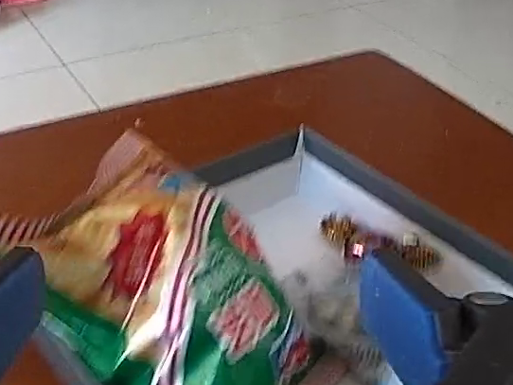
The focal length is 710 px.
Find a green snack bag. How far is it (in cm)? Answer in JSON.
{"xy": [166, 299], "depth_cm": 20.7}
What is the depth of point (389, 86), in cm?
51.1
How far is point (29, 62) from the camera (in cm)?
159.6
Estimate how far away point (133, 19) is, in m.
1.82
